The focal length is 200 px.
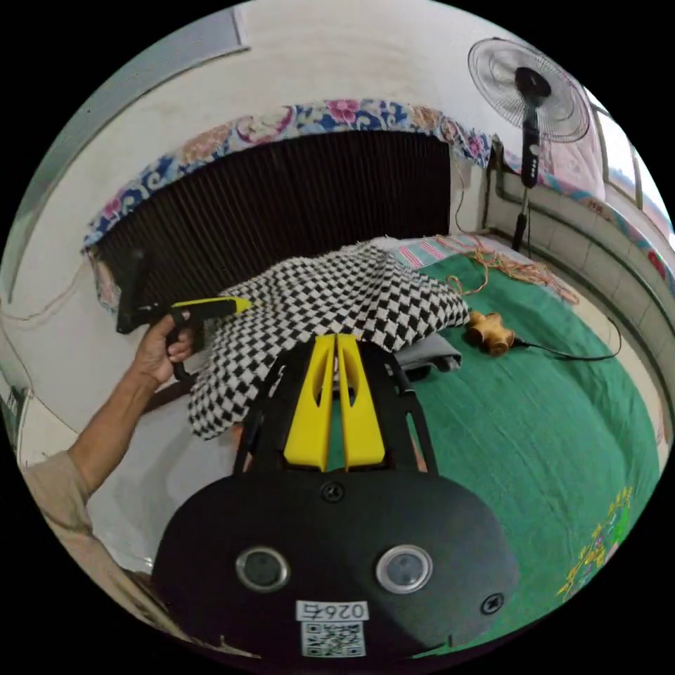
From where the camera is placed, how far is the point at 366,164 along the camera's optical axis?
20.18 inches

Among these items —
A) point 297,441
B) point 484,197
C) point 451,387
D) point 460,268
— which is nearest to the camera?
point 297,441

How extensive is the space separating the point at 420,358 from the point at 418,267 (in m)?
0.402

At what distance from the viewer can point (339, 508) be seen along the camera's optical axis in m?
0.040

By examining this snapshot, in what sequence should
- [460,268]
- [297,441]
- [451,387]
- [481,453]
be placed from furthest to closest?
[460,268] > [451,387] > [481,453] > [297,441]

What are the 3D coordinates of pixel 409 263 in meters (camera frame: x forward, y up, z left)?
(0.600, 0.258, -0.236)

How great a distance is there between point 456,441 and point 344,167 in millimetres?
806

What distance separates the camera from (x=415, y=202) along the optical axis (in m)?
0.675

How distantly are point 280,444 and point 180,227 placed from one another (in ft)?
2.268

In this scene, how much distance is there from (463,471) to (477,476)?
3.2 cm

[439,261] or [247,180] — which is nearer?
[247,180]

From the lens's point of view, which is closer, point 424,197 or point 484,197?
point 424,197

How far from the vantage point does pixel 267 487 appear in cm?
4.4

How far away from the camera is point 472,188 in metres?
0.826

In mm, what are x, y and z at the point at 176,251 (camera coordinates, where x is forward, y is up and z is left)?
(459, 282, 510)

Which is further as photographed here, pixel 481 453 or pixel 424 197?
pixel 424 197

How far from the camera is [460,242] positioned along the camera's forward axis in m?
0.623

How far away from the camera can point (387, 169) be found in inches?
21.48

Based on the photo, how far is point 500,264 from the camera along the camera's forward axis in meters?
0.524

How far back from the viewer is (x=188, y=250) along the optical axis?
478 millimetres

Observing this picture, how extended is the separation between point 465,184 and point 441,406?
1.259m

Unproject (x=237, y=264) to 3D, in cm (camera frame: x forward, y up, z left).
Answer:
(58.9, 25.9, 34.4)

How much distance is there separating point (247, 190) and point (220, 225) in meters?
0.134
